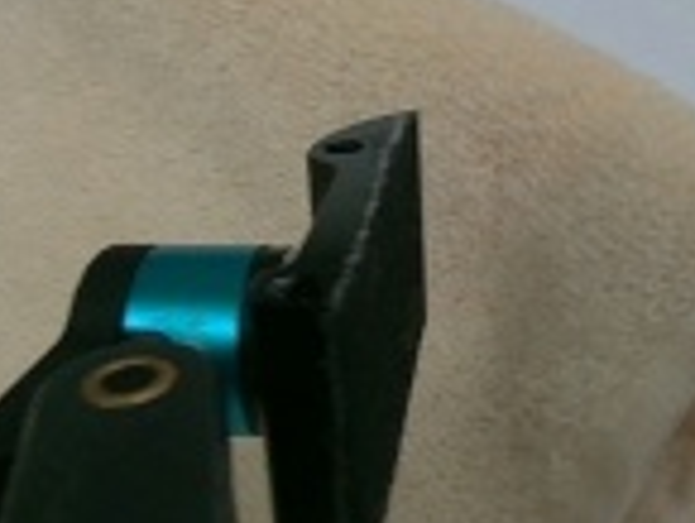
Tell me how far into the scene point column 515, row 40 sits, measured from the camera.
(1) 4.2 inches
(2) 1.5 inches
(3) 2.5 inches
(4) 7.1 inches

(1) 4.2 inches

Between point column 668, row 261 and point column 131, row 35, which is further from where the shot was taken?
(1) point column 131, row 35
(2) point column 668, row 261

(1) point column 131, row 35

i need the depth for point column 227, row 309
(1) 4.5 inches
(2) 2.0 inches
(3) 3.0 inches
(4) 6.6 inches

(3) 3.0 inches

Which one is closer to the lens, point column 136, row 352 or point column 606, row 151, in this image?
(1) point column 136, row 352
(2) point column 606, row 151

(1) point column 136, row 352

